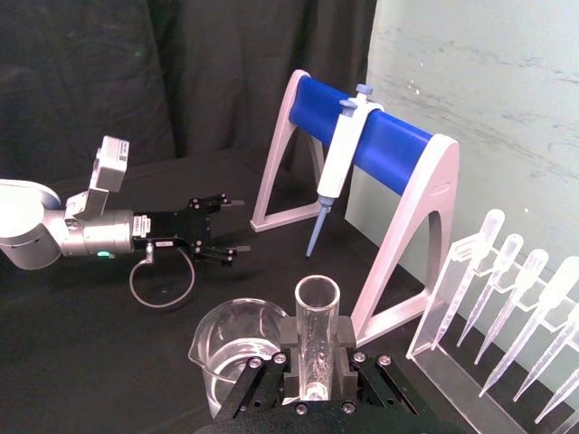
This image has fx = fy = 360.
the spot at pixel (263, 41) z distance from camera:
803 millimetres
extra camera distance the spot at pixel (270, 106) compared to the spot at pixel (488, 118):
216 millimetres
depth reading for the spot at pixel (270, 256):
602 millimetres
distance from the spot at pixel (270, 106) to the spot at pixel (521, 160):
565 millimetres
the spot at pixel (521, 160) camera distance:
653 millimetres
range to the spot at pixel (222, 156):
899 millimetres
